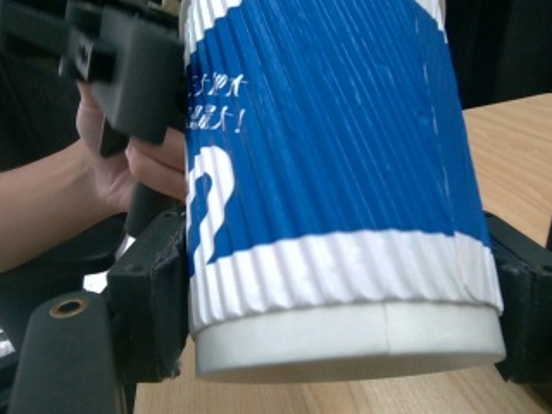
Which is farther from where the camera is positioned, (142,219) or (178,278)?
(142,219)

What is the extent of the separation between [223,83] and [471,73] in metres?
1.508

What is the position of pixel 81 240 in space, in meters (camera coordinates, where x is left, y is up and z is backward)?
(0.200, -0.035, -0.394)

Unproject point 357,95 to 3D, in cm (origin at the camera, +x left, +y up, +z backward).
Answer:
(-1.4, 1.9, -6.3)

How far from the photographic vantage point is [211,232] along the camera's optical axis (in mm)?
65

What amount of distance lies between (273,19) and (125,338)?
2.48 inches

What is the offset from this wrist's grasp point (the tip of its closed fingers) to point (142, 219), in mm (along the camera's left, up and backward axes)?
(80, 0, -79)

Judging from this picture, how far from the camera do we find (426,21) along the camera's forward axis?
7.1 cm

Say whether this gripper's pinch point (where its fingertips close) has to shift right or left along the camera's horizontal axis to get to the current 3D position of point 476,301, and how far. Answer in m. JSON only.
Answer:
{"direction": "right", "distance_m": 0.019}

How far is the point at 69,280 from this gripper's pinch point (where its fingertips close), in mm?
352

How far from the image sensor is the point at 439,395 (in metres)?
0.174

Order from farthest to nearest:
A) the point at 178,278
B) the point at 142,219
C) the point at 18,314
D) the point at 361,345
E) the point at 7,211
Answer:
the point at 18,314 → the point at 7,211 → the point at 142,219 → the point at 178,278 → the point at 361,345

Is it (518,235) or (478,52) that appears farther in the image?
(478,52)

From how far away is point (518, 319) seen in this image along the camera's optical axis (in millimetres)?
68

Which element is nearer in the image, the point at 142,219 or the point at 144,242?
the point at 144,242

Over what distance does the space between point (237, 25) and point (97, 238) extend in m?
0.378

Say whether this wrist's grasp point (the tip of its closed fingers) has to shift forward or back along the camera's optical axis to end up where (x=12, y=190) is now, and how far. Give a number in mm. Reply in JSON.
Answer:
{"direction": "forward", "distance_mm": 177}

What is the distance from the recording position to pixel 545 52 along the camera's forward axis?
4.275ft

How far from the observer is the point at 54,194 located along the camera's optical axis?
26.8 centimetres

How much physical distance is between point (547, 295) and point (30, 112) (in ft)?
4.123

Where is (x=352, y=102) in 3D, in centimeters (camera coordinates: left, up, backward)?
(-1.3, 1.8, -6.3)

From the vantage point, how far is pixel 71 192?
261 millimetres

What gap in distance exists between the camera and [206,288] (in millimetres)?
64

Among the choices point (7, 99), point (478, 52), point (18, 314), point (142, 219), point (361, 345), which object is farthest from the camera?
point (478, 52)

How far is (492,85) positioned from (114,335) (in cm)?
159.3

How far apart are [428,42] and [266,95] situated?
3.4 centimetres

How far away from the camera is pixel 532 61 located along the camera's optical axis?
1.311 m
